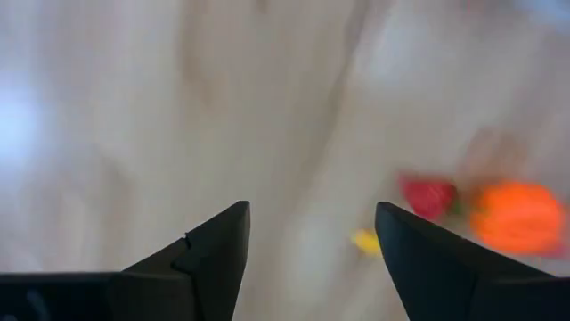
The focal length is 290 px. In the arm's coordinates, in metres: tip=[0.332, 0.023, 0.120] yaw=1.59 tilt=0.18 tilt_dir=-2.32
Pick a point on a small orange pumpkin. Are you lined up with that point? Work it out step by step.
Small orange pumpkin: at (517, 217)
Where the gripper would land: (320, 154)
Error right in the image ≈ 0.126 m
Error up in the image ≈ -0.032 m
Image right, in the arm's axes = (cos(yaw), sin(yaw)) = (cos(1.59), sin(1.59)) = (-0.019, 1.000)
Image up, in the arm's axes = (-sin(yaw), cos(yaw)) = (-1.000, -0.019)
Move = error right × image right + error up × image up = 0.126 × (-0.019, 1.000) + (-0.032) × (-1.000, -0.019) = (0.030, 0.127) m
New position = tip + move = (0.332, 0.023) + (0.030, 0.127) = (0.362, 0.150) m
Length of the move = √(0.030² + 0.127²) = 0.130 m
Lined up (within 0.02 m)? 0.130 ≥ 0.02, so no
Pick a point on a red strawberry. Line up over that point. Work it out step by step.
Red strawberry: at (428, 192)
Where the gripper would land: (320, 154)
Error right in the image ≈ 0.078 m
Error up in the image ≈ -0.024 m
Image right, in the arm's axes = (cos(yaw), sin(yaw)) = (cos(1.59), sin(1.59)) = (-0.019, 1.000)
Image up, in the arm's axes = (-sin(yaw), cos(yaw)) = (-1.000, -0.019)
Move = error right × image right + error up × image up = 0.078 × (-0.019, 1.000) + (-0.024) × (-1.000, -0.019) = (0.023, 0.078) m
New position = tip + move = (0.332, 0.023) + (0.023, 0.078) = (0.355, 0.101) m
Length of the move = √(0.023² + 0.078²) = 0.081 m
Lined up already (within 0.02 m)? 0.081 ≥ 0.02, so no
